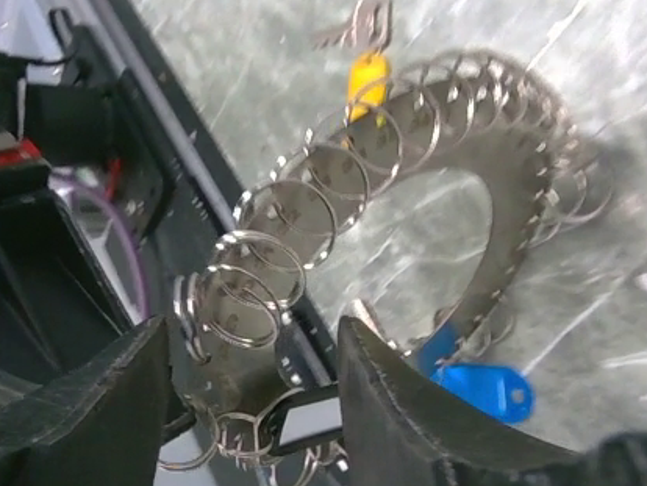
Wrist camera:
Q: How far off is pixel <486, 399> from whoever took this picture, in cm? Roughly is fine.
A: Roughly 24 centimeters
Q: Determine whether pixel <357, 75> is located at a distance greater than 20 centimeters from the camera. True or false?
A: True
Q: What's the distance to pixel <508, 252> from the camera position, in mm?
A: Roughly 222 millimeters
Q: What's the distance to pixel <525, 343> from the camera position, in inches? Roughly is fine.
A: Roughly 9 inches
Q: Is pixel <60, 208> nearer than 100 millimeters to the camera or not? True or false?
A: False
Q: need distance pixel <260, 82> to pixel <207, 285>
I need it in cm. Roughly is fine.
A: Roughly 22 centimeters
